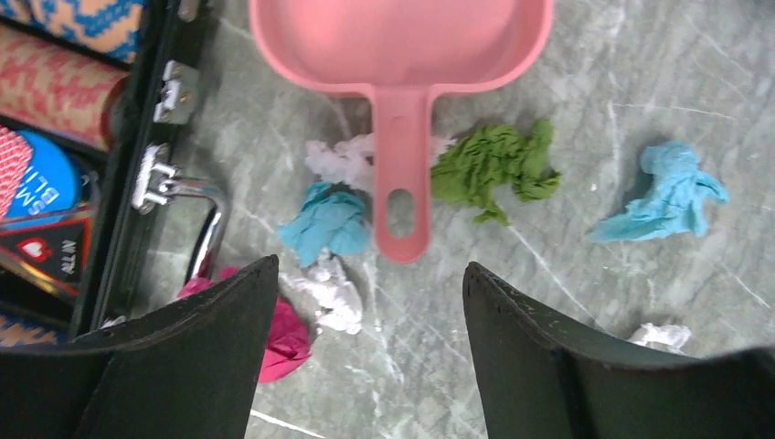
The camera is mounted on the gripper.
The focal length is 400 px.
[request] Can you confirm the jaws are lined up with the pink plastic dustpan at pixel (399,55) to within 0.5 inches?
[reply] Nope.
[request] Need depth of the pink plastic dustpan at pixel (399,55) from the camera. I need it in inches. Roughly is fine. Spell it out.
[reply] Eight inches.
